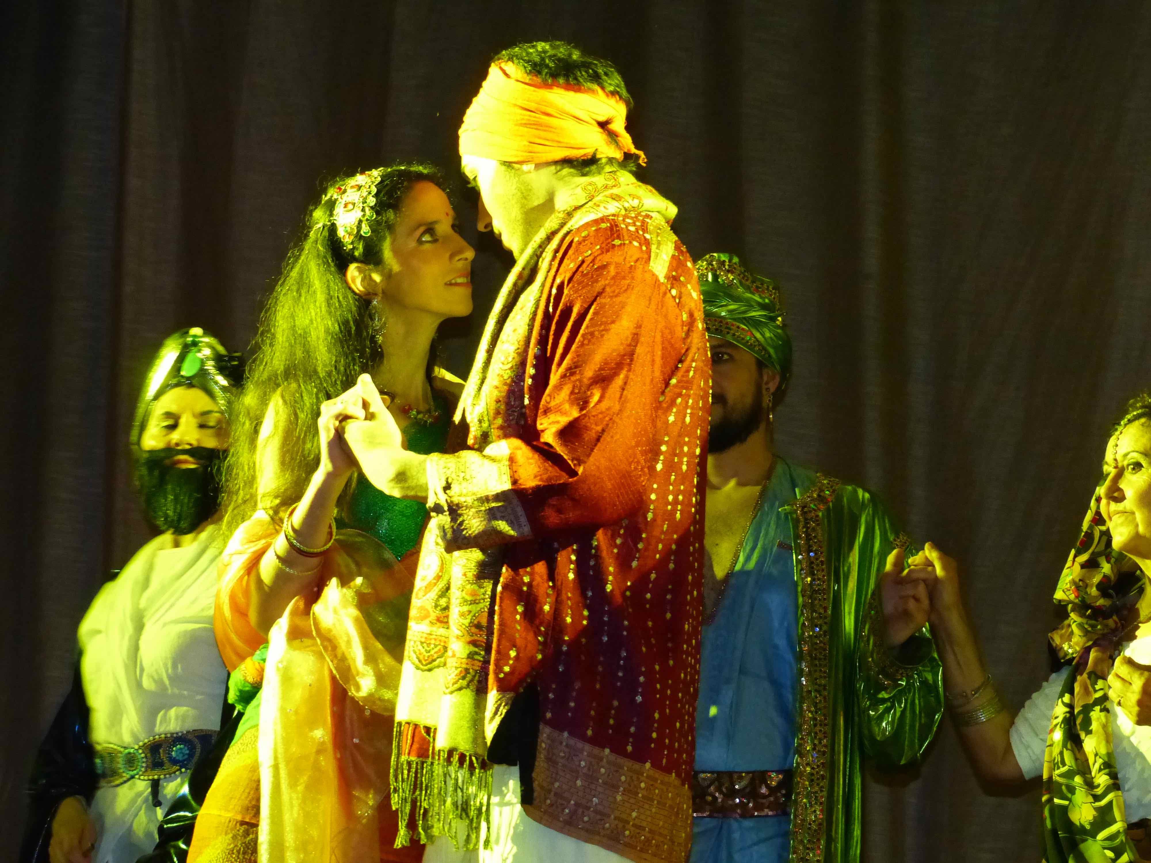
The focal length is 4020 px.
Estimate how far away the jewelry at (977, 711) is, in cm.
570.0
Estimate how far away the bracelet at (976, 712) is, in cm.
570.0
